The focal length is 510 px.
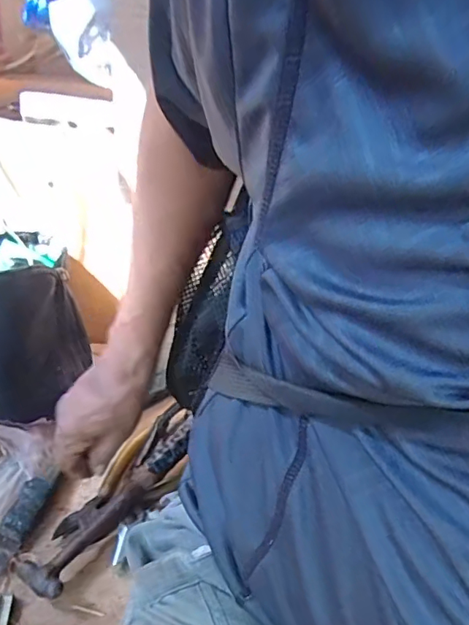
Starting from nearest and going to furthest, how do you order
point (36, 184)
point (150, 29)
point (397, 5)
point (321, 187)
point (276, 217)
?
point (397, 5) → point (321, 187) → point (276, 217) → point (150, 29) → point (36, 184)

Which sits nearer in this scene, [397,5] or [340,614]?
[397,5]

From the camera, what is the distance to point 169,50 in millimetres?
279

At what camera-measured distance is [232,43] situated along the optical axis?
199 millimetres

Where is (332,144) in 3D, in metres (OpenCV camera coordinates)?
(0.032, -0.053, 0.181)

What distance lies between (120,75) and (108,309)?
0.804ft

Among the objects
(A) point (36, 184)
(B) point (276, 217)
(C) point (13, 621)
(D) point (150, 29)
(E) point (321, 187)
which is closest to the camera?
(E) point (321, 187)

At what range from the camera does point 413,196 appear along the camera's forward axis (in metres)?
0.167

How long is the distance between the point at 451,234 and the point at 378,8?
6.5 cm

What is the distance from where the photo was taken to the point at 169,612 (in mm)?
281

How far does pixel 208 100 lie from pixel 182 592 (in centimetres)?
26.4

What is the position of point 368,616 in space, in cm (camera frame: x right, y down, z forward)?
(5.9, 13.3, 21.0)

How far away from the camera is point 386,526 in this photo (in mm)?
207

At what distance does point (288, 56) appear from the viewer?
0.182m

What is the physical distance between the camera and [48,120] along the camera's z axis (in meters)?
0.576

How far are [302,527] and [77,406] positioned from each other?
0.798 feet

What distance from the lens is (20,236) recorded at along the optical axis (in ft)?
1.887

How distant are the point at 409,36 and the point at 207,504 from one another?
246 mm

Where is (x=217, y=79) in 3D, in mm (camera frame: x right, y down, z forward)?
(-7, -88, 214)

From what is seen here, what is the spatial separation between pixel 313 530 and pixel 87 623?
0.884 ft

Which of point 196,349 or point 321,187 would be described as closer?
point 321,187

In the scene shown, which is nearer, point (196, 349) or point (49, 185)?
point (196, 349)

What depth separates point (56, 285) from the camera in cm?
49.7
